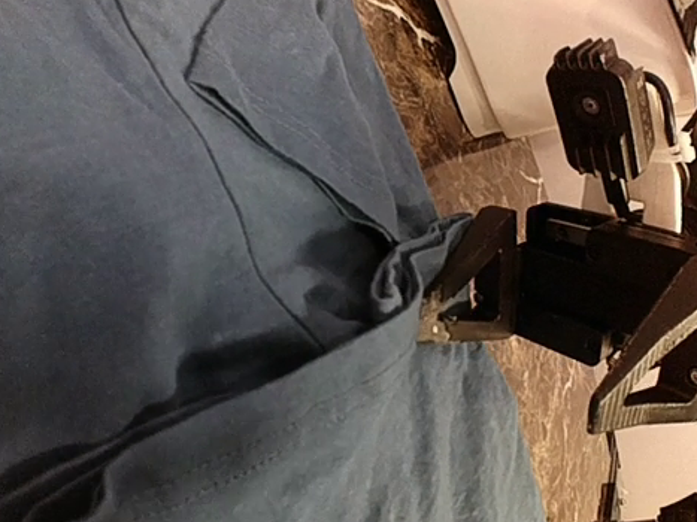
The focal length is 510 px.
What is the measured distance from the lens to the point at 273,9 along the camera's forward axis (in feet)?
0.585

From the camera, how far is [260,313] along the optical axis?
0.147 meters

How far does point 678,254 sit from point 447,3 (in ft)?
0.859

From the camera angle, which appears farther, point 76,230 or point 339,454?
point 339,454

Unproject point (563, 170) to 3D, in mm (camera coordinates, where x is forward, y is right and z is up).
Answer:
(607, 273, 117)

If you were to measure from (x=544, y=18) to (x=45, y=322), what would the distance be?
0.346 m

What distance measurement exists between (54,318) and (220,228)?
0.186 feet

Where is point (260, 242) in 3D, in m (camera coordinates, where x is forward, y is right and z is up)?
(0.153, -0.027, 0.006)

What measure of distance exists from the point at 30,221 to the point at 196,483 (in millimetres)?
69

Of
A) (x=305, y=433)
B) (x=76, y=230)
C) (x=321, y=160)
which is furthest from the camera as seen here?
(x=321, y=160)

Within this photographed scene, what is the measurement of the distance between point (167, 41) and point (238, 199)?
0.175 feet

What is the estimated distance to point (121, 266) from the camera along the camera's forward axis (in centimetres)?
11.0

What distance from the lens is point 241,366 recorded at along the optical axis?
13.5 cm

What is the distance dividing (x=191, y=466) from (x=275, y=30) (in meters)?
0.152

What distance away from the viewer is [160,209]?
123 millimetres

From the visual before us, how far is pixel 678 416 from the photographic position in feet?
0.527

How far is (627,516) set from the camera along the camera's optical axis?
2.409ft

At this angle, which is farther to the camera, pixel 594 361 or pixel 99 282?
pixel 594 361

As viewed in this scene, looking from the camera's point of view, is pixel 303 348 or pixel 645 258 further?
pixel 645 258

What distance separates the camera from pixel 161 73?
0.436 feet

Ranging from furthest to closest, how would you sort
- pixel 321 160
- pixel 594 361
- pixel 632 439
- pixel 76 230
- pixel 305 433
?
pixel 632 439
pixel 594 361
pixel 321 160
pixel 305 433
pixel 76 230

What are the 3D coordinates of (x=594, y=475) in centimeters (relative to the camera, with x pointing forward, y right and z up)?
(50.8, 28.6, -24.3)

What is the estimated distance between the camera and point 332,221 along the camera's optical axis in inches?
7.29
